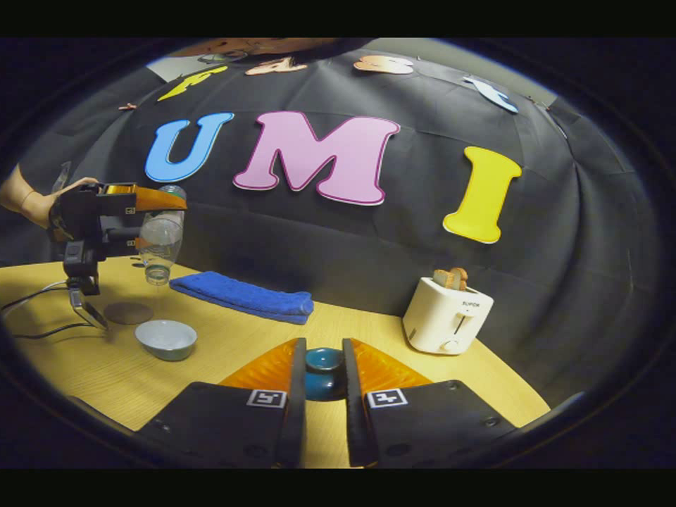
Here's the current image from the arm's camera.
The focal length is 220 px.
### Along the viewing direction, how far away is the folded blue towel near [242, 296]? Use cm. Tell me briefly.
The distance from the camera to the folded blue towel near [242, 296] is 43.7 cm.

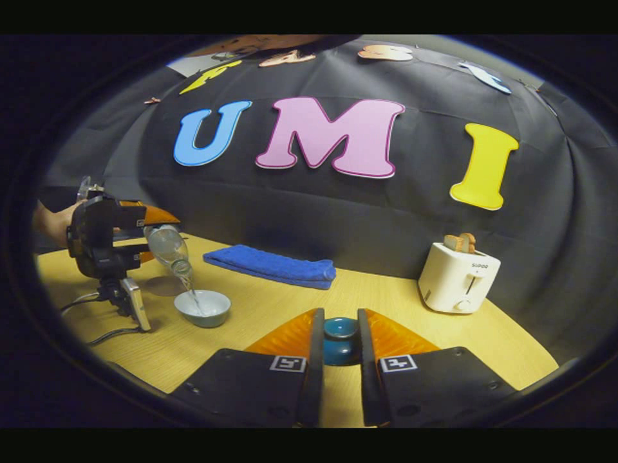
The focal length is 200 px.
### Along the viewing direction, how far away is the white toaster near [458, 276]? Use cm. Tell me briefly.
The distance from the camera to the white toaster near [458, 276] is 27.7 cm.

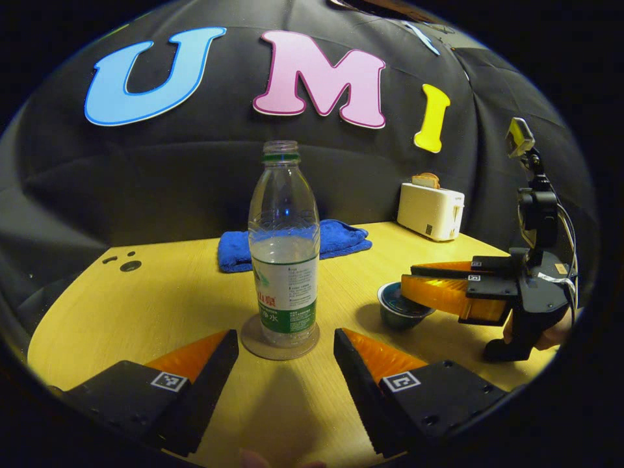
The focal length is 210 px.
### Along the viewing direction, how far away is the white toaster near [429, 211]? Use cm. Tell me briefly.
The distance from the camera to the white toaster near [429, 211] is 56.4 cm.

